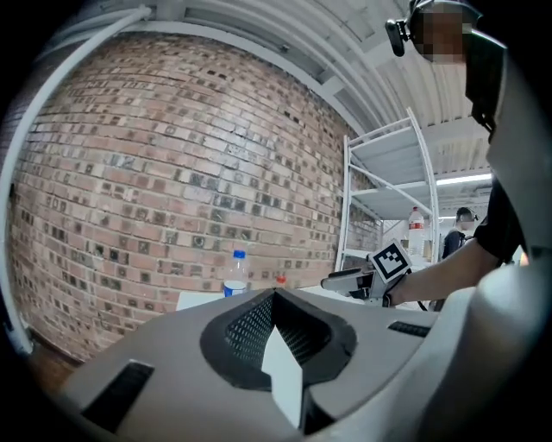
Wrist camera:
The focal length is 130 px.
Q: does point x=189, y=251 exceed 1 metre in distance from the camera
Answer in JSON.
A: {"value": false}
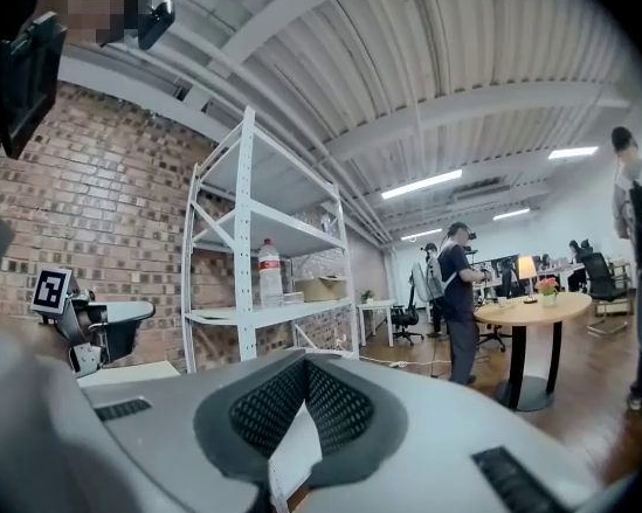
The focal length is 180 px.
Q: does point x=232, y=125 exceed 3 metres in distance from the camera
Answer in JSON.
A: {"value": false}
